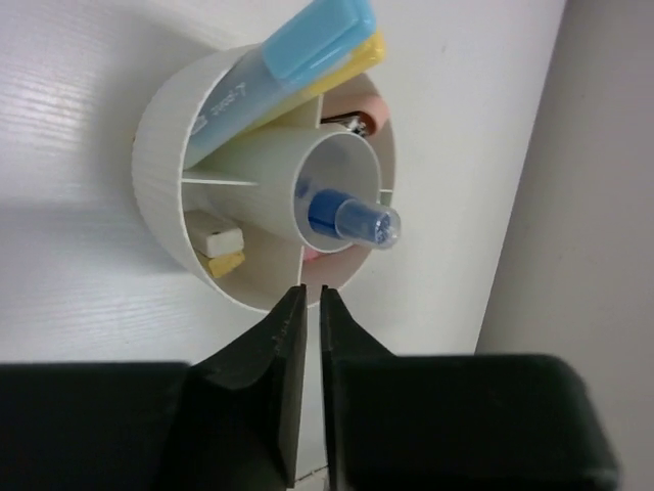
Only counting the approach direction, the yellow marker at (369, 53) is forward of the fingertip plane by 9.7cm.
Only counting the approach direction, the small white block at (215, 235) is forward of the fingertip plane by 5.3cm.
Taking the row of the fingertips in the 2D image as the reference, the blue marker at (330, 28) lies above it.
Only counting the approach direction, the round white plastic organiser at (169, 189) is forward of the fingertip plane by 4.9cm.
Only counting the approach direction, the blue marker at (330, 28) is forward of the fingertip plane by 7.7cm.
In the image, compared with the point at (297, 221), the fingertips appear lower.
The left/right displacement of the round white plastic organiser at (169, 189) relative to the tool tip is 6.3cm to the left.
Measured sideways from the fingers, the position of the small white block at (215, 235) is 5.1cm to the left.
